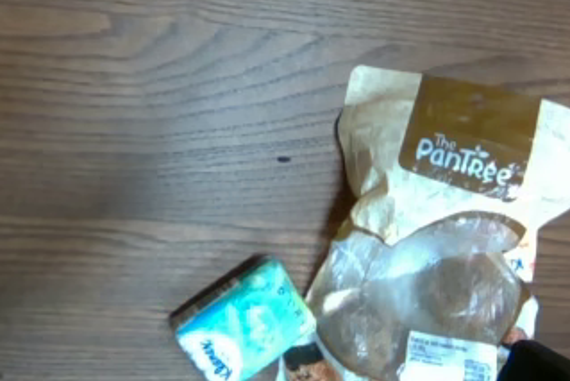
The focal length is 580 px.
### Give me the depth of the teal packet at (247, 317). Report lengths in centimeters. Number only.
34.3

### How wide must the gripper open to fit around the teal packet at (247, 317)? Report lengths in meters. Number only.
0.073

